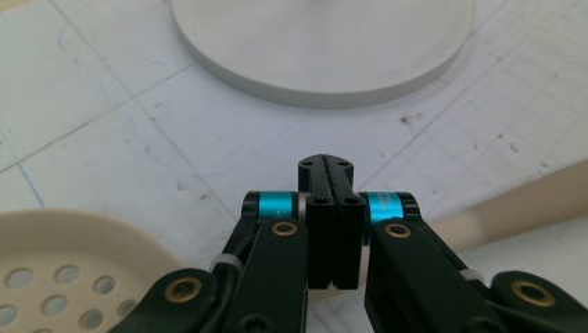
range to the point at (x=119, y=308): 0.12 m
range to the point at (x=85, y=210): 0.14 m
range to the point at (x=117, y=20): 0.21 m
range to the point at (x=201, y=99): 0.17 m
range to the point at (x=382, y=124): 0.17 m
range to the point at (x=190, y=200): 0.14 m
